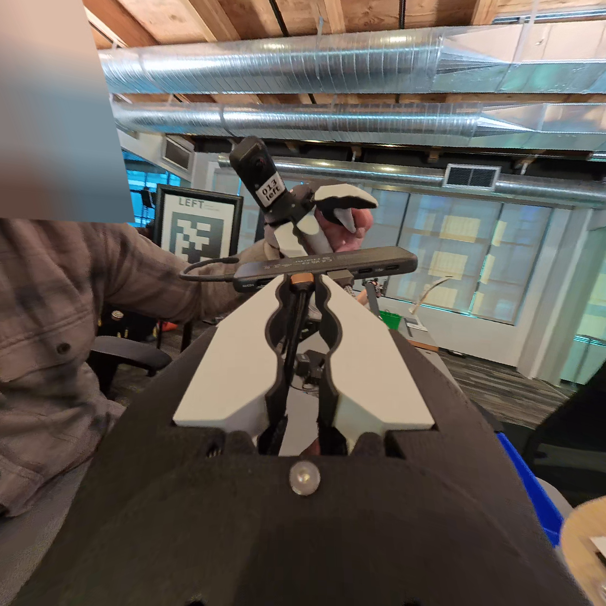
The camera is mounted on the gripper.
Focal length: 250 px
dist point [497, 549] to point [7, 360], in metres? Answer in JSON.
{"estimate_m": 0.41}
From the camera, how far is point [472, 207], in metres? Answer in JSON.
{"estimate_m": 4.51}
How far does the camera sit from point [596, 313], in metres? Answer in JSON.
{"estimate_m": 3.98}
Does the camera see point [237, 203] from a shorter distance than point [497, 549]? Answer in JSON.
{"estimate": false}
What's the camera's distance to point [156, 44], in metres? Answer in JSON.
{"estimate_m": 3.19}
What depth does the camera see point [7, 360] at, in metres? Answer in JSON.
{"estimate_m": 0.27}
